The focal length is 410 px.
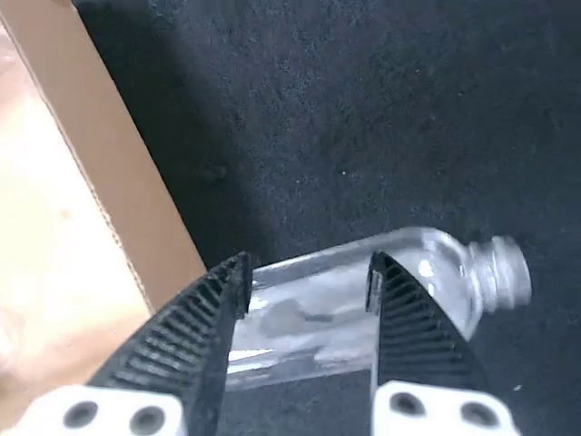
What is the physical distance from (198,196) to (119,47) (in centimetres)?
7.2

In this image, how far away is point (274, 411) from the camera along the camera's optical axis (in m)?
0.187

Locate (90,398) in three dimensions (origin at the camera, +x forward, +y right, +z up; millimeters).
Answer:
(78, -37, -35)

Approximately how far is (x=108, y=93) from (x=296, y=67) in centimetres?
7.9

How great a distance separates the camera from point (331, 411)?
181 millimetres

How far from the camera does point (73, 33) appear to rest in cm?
16.8

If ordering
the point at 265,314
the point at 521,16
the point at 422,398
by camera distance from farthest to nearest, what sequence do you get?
1. the point at 265,314
2. the point at 521,16
3. the point at 422,398

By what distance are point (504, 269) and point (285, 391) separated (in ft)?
0.343

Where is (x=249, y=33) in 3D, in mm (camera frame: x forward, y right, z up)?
(164, -14, 72)

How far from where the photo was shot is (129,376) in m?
0.088

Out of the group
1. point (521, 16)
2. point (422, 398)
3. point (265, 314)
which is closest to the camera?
point (422, 398)

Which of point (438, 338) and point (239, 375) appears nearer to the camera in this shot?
point (438, 338)

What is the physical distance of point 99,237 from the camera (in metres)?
0.195

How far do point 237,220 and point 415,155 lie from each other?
7.7cm

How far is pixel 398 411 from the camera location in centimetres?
7.6

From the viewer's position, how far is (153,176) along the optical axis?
0.174 meters

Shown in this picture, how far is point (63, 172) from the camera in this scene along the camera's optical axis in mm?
194

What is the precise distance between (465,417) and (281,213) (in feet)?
0.359

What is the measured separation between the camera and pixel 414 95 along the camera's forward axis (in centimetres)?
15.2

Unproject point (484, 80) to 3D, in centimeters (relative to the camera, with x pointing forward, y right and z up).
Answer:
(14.7, 7.1, 4.7)

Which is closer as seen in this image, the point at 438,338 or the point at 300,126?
the point at 438,338

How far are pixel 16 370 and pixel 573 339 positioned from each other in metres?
0.263
